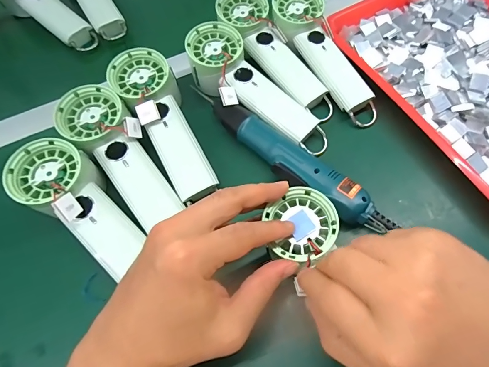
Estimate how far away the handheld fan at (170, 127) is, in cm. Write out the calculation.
Opposite edges: (124, 51), (213, 192)
True size: about 17.5 cm
Size in the image = sqrt((213 - 124)^2 + (192 - 51)^2) = 167 px
Focal length: about 330 px
Distance = focal length * true size / size in the image = 330 * 17.5 / 167 = 34.6 cm
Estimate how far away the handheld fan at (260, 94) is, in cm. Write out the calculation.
Opposite edges: (200, 24), (319, 155)
True size: about 20.3 cm
Size in the image = sqrt((319 - 200)^2 + (155 - 24)^2) = 177 px
Distance = focal length * true size / size in the image = 330 * 20.3 / 177 = 37.8 cm
